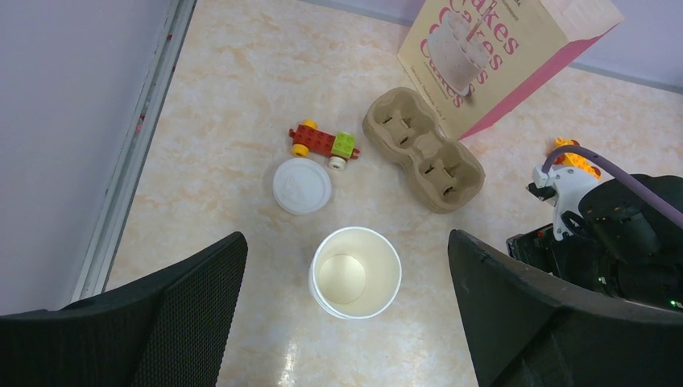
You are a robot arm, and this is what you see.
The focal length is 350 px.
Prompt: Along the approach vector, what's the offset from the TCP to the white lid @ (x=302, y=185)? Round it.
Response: 11 in forward.

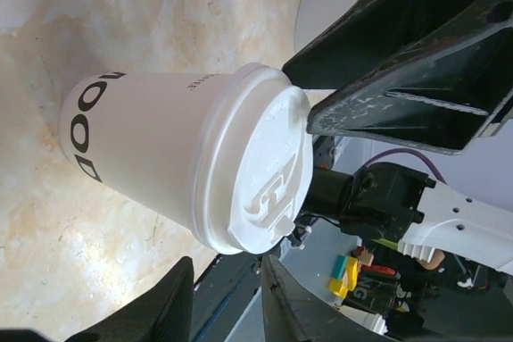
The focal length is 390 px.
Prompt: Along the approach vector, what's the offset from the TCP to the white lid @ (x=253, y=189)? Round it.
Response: 1 in forward.

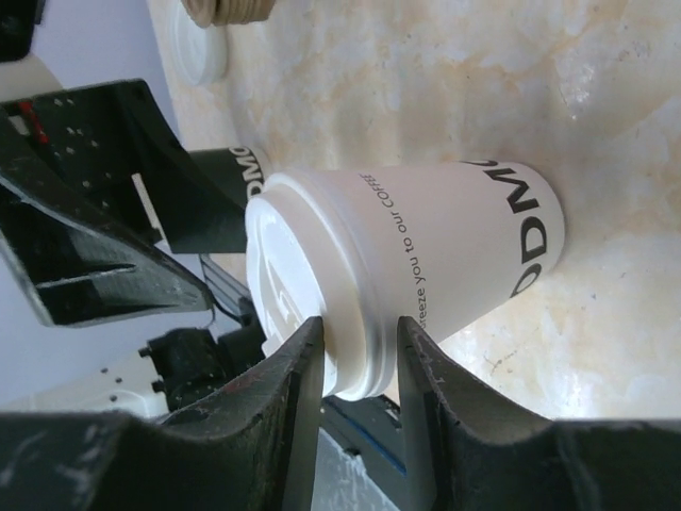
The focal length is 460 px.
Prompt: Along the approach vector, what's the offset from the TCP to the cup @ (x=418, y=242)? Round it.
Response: 1 in forward.

